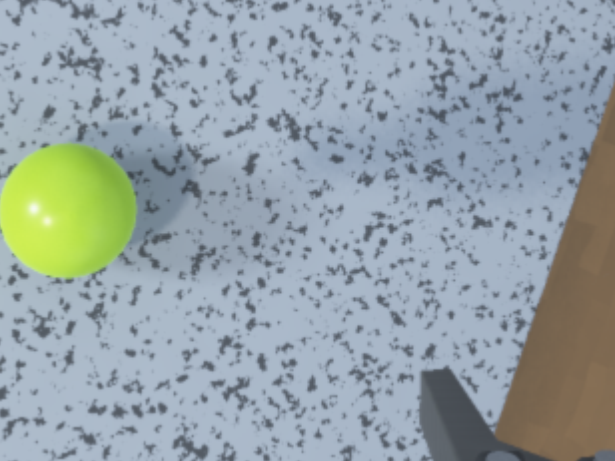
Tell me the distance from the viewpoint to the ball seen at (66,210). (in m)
0.248 meters from the camera.

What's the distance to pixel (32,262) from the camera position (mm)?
I'd estimate 257 millimeters.

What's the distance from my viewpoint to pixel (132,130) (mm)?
294 millimeters from the camera.

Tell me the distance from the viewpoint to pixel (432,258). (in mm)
Looks like 337 millimeters.

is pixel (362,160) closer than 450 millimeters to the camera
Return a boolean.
true

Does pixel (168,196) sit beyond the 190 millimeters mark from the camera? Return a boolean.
true

